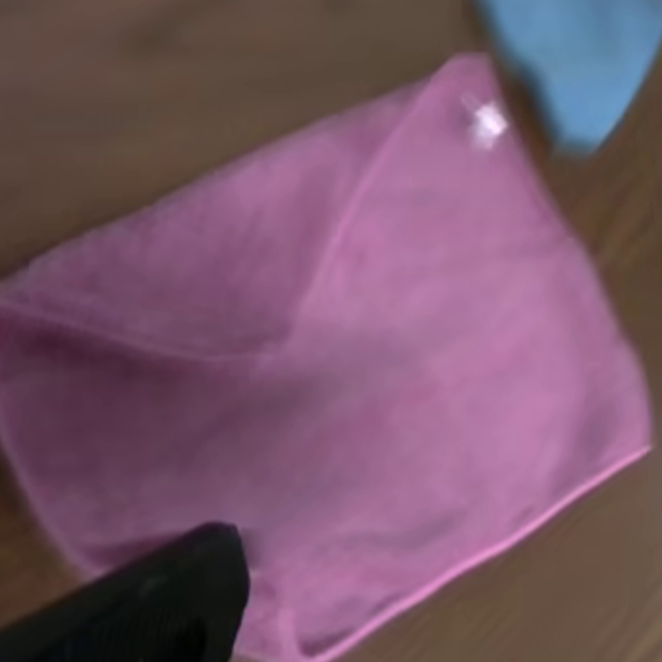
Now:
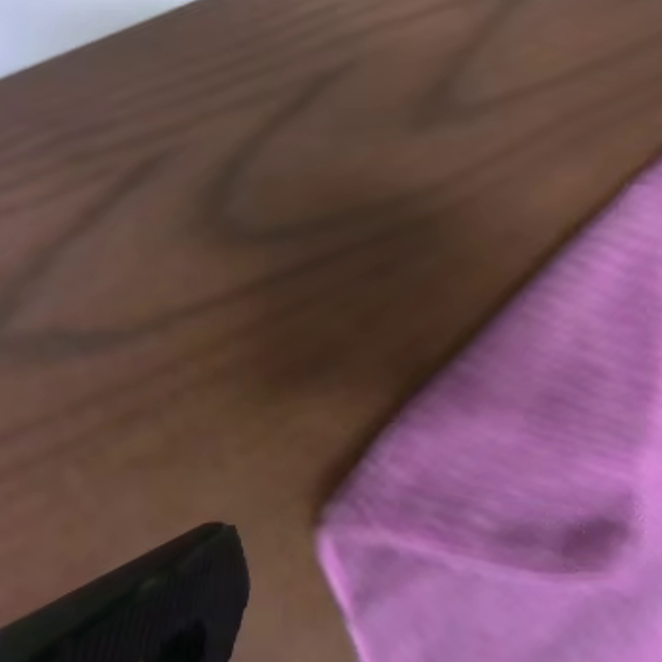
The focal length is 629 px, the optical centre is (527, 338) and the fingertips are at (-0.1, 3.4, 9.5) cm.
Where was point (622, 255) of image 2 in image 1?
[304, 164]
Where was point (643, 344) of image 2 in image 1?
[311, 228]
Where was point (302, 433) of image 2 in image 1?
out of view
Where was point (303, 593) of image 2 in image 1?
out of view
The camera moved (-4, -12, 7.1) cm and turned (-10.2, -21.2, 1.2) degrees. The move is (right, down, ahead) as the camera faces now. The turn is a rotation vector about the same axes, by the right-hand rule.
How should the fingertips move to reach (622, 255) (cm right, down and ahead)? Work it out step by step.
In image 1: (304, 164)
Lens distortion: small
Without the rotation = (304, 164) rotated by (10.2, 21.2, -1.2) degrees = (535, 52)
Disparity in y = 52 - 255 = -203 px
Pixels from centre = 52 - 338 = -286 px
Depth = (focal length × move down - pixels from centre × move ahead) / disparity = (629 × (-12) - (-286) × 7.1) / (-203) = (-7548 - (-2030.6)) / (-203) = -5517.4 / (-203) = 27.2 cm
Right of the camera = (x - centre x) × depth / focal length = (622 - 527) × 27.2 / 629 = 4.1 cm
Down from the camera = (y - centre y) × depth / focal length = (255 - 338) × 27.2 / 629 = -3.6 cm
Offset = (right, down, depth) - fingertips = (4.1, -3.6, 27.2) - (-0.1, 3.4, 9.5) = (4.2, -7.0, 17.7) cm
If I closed now, would that point be between the fingertips? no
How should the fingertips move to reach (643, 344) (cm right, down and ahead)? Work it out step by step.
In image 1: (311, 228)
Lens distortion: small
Without the rotation = (311, 228) rotated by (10.2, 21.2, -1.2) degrees = (545, 118)
Disparity in y = 118 - 344 = -226 px
Pixels from centre = 118 - 338 = -220 px
Depth = (focal length × move down - pixels from centre × move ahead) / disparity = (629 × (-12) - (-220) × 7.1) / (-226) = (-7548 - (-1562)) / (-226) = -5986 / (-226) = 26.5 cm
Right of the camera = (x - centre x) × depth / focal length = (643 - 527) × 26.5 / 629 = 4.9 cm
Down from the camera = (y - centre y) × depth / focal length = (344 - 338) × 26.5 / 629 = 0.3 cm
Offset = (right, down, depth) - fingertips = (4.9, 0.3, 26.5) - (-0.1, 3.4, 9.5) = (5.0, -3.1, 17.0) cm
If I closed now, would that point be between the fingertips? no
